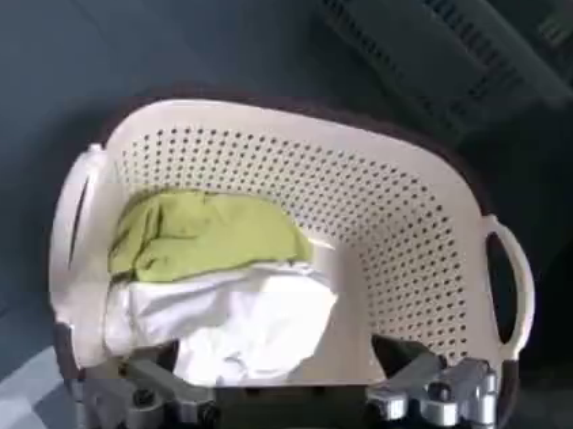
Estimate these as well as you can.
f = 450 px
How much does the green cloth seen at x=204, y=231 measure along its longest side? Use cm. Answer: approximately 20.8 centimeters
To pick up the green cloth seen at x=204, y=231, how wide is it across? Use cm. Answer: approximately 8.7 centimeters
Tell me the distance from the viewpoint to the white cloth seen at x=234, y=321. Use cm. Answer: approximately 40.8 centimeters
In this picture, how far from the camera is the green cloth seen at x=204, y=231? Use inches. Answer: approximately 18.0 inches
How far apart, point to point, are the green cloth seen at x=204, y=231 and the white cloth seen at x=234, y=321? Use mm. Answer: approximately 102 millimeters
